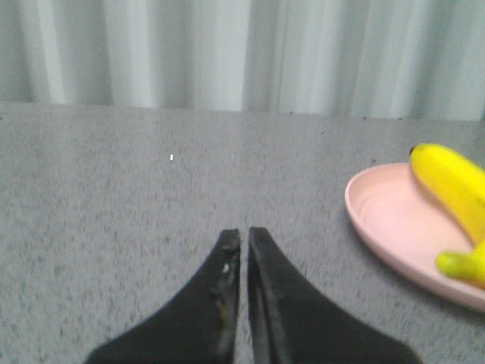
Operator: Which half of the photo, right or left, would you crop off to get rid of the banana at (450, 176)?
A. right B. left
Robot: A
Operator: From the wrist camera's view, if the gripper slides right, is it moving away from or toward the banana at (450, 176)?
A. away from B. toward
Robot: B
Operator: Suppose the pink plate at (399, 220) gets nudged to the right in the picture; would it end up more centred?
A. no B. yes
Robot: A
